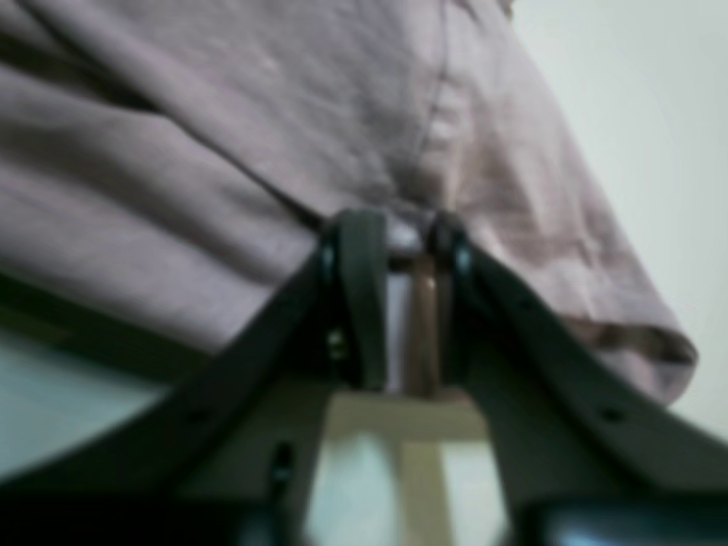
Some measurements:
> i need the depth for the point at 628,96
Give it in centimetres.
17.2 centimetres.
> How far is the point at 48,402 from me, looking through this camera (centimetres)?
10.8 centimetres.
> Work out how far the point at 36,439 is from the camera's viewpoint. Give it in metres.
0.106 metres.
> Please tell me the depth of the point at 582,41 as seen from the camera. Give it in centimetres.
17.2 centimetres.
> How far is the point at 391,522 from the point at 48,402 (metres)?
0.093 metres.
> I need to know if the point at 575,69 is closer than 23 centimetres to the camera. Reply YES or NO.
YES.
